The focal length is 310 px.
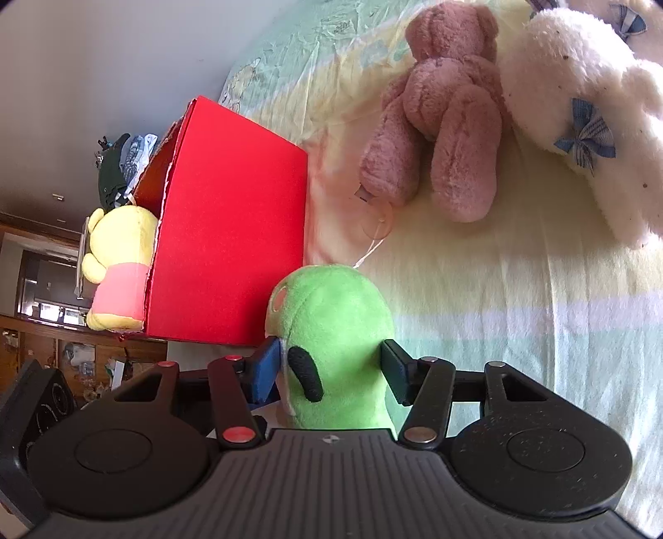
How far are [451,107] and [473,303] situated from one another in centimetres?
11.2

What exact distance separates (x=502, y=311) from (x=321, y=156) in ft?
0.702

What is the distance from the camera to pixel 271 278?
24.6 cm

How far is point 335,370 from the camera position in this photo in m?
0.132

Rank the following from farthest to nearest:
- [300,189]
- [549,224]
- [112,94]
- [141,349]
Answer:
[141,349]
[112,94]
[300,189]
[549,224]

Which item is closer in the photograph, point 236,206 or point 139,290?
point 236,206

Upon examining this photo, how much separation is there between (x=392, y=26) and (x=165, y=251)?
1.031ft

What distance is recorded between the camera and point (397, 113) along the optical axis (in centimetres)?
18.1

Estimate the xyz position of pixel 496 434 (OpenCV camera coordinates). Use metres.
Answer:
(0.034, 0.034, 0.050)

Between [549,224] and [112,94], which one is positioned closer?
[549,224]

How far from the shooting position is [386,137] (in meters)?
0.181

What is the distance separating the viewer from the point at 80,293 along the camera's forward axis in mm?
1065

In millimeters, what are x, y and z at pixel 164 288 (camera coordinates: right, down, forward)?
(-108, 13, 178)

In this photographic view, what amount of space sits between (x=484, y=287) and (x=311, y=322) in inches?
3.91

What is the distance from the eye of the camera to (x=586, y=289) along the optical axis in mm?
118

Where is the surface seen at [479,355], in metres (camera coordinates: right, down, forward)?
(0.082, 0.048, 0.154)

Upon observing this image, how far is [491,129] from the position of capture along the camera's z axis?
5.40 inches

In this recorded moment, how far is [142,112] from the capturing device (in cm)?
75.3

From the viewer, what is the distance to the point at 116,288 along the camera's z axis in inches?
12.59

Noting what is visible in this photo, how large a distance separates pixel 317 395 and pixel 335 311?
3.9 centimetres

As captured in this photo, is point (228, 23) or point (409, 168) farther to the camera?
point (228, 23)

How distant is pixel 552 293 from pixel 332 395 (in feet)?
0.402

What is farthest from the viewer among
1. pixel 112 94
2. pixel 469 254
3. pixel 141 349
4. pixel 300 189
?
pixel 141 349
